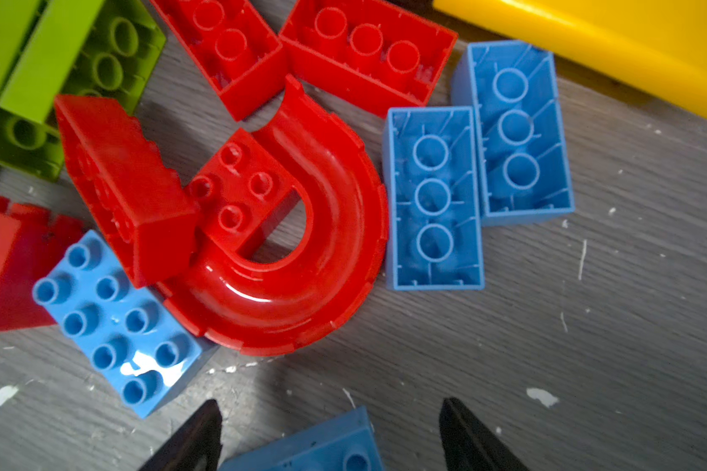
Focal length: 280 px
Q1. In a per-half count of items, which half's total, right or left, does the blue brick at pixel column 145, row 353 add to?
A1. left

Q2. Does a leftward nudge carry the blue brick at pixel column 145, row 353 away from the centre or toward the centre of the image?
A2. away from the centre

